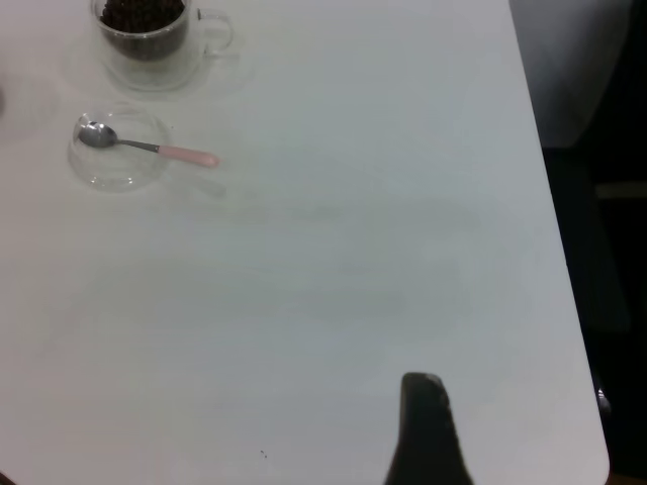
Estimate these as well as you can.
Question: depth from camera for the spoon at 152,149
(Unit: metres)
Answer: about 0.553 metres

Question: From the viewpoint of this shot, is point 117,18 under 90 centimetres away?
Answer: yes

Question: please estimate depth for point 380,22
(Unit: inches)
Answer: about 25.4 inches

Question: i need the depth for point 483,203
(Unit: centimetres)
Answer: about 54.8 centimetres

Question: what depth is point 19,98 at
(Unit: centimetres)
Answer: about 57.1 centimetres

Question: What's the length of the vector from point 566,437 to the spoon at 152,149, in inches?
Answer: about 16.3 inches

